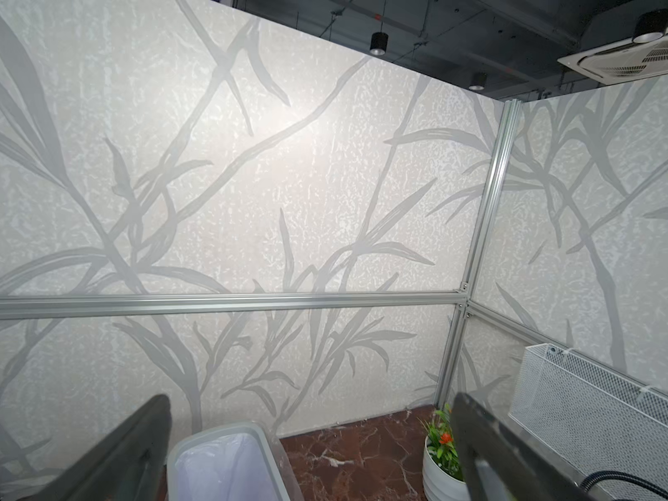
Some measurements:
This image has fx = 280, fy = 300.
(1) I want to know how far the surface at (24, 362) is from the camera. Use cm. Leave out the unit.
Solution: 49.5
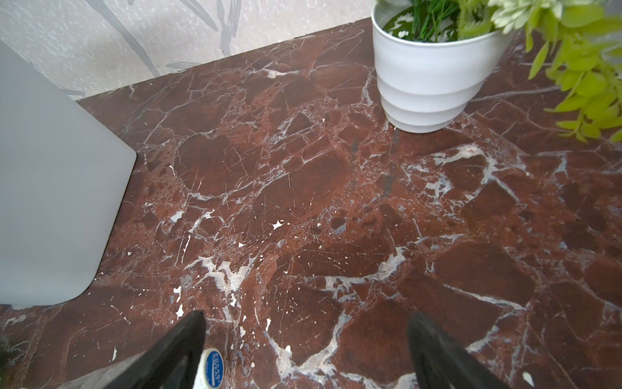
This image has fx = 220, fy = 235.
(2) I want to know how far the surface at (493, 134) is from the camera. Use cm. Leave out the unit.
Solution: 25.3
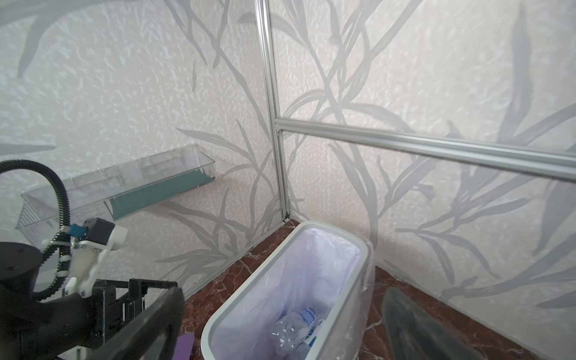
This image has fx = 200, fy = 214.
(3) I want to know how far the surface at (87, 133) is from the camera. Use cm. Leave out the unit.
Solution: 44.1
